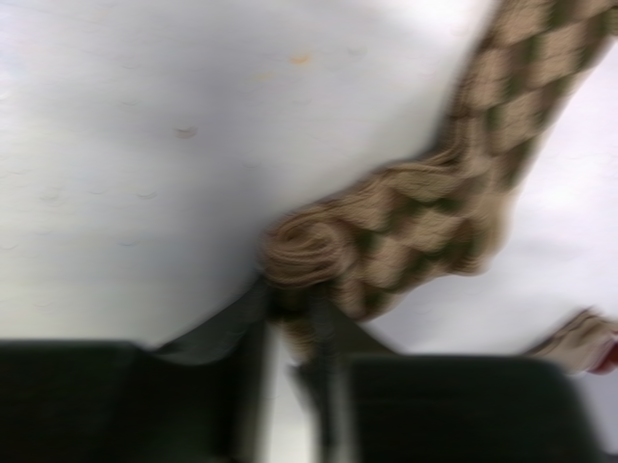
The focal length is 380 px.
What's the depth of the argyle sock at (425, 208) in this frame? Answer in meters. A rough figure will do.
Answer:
~0.17 meters.
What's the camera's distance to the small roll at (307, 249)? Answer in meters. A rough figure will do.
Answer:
~0.14 meters.
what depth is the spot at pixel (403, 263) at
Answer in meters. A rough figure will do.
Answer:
~0.18 meters.
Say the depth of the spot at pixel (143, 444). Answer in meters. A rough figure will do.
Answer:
~0.04 meters.
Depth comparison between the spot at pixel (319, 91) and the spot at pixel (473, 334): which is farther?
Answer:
The spot at pixel (473, 334).
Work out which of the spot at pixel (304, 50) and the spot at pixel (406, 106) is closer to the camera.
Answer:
The spot at pixel (304, 50).
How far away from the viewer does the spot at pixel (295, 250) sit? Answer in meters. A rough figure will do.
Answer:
~0.14 meters.
